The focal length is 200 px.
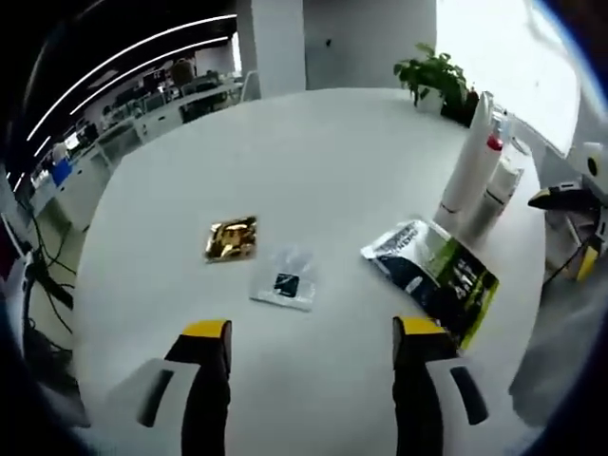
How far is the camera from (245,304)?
17.9 cm

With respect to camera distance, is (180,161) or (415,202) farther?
(180,161)

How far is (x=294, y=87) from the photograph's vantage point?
2.350 meters

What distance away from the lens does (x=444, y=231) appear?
0.722 feet

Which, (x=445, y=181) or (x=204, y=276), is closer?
(x=204, y=276)

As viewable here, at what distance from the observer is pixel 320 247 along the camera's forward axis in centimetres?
22.1

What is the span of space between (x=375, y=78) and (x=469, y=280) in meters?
2.875

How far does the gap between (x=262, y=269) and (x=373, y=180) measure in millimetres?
218

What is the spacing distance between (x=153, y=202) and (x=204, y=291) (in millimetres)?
249

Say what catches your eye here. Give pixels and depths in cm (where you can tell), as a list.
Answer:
- tall white tube (468, 161): 15.5 cm
- small clear packet (285, 282)
- round white table (314, 142): 40.6 cm
- red collar (494, 143)
- potted plant (438, 76)
- gold sachet (231, 238): 23.5 cm

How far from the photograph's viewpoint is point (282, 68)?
2051 mm

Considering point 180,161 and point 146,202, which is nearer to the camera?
point 146,202

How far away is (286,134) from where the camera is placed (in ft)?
1.477

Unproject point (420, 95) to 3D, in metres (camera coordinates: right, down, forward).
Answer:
(0.495, -0.585, 0.646)

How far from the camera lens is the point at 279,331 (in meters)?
0.161

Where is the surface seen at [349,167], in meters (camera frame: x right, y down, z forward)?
(0.070, -0.103, 0.332)

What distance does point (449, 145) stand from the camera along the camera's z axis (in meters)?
0.429

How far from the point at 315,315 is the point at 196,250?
6.53 inches
